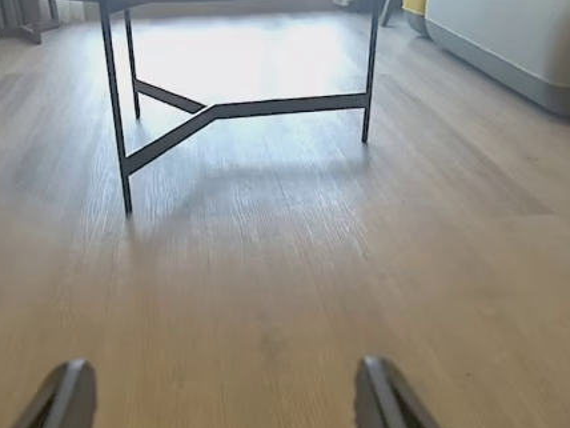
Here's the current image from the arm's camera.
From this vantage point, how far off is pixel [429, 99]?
About 2117 mm
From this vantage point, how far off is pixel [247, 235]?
About 1316 mm
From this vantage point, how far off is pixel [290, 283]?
About 1154 mm
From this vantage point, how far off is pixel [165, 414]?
About 855 mm
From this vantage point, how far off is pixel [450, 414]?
About 852 mm
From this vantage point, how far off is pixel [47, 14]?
About 3303 mm
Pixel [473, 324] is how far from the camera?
About 1035 mm
